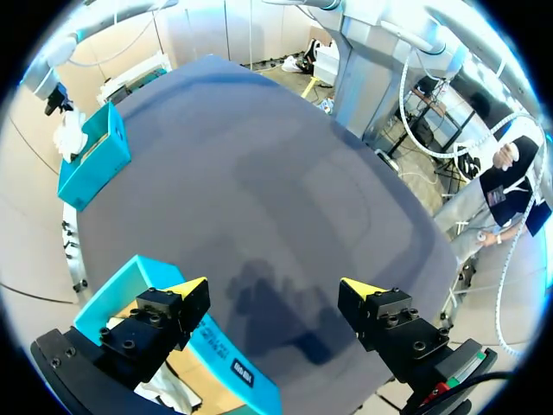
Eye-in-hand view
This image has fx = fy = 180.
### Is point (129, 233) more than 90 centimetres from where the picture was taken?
nope

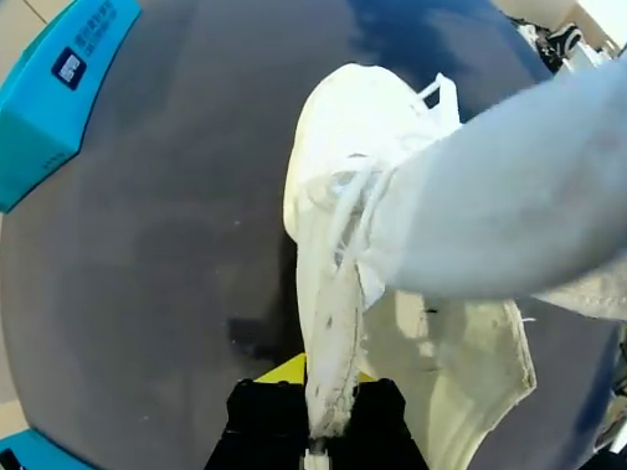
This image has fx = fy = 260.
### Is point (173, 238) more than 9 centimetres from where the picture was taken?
yep

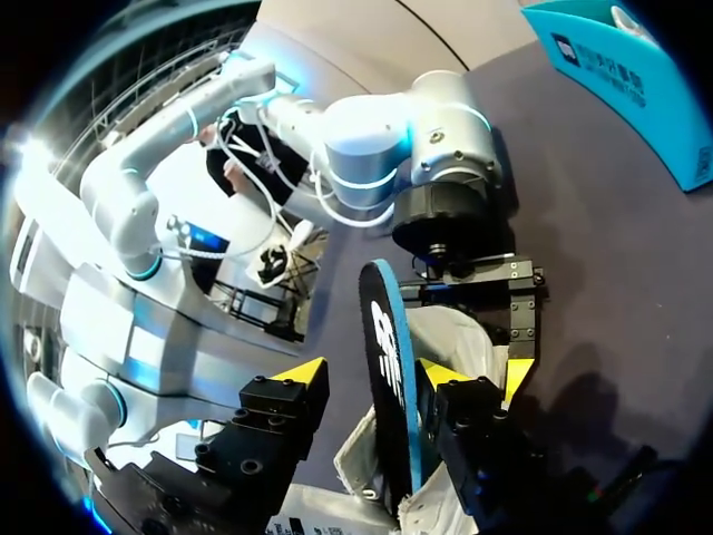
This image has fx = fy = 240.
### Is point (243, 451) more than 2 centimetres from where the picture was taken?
yep

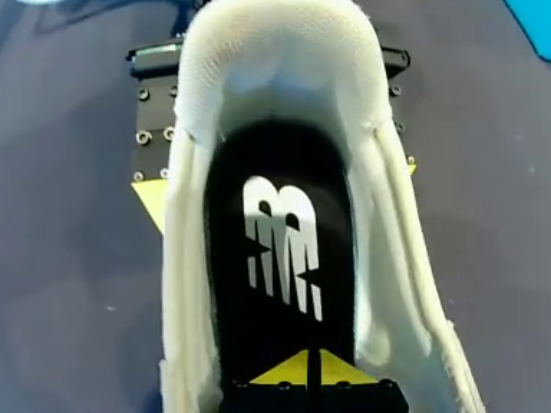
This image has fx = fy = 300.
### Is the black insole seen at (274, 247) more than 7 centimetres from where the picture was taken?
yep

